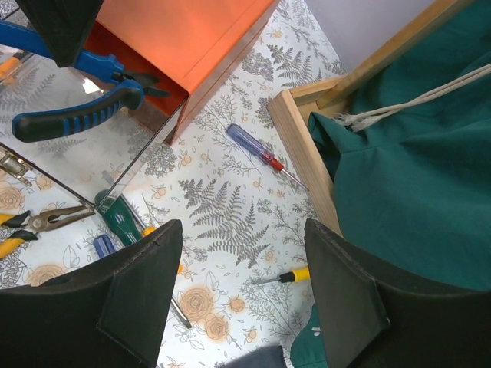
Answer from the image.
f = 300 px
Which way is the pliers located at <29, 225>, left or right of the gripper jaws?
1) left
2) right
1) left
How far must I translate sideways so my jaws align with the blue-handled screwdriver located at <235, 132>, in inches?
left by 0.6 in
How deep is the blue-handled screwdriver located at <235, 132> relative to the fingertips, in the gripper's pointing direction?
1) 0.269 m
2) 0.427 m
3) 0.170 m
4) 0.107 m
1) 0.269 m
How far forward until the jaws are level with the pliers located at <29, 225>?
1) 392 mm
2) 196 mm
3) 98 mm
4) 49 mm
3) 98 mm
